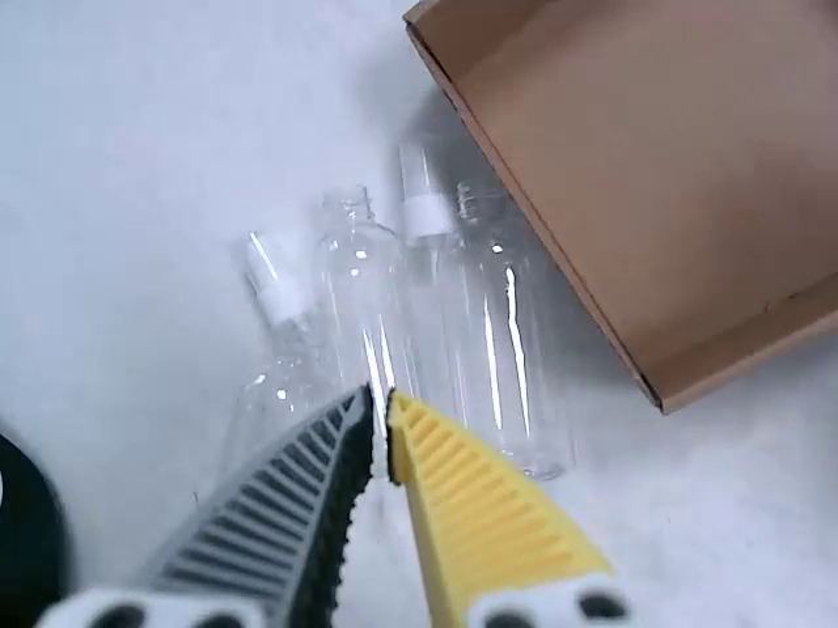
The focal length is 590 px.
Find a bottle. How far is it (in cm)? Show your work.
Location: (492, 278)
Opposite edges: (445, 334), (548, 325)
Size in the image = √((548 - 445)² + (334 - 325)²) = 103 px
True size ≈ 4.3 cm
Depth = focal length · true size / size in the image = 590 · 4.3 / 103 = 24.6 cm
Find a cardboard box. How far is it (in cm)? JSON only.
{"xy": [659, 134], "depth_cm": 22.8}
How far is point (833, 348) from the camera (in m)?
0.215
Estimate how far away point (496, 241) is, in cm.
24.4
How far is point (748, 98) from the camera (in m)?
0.220
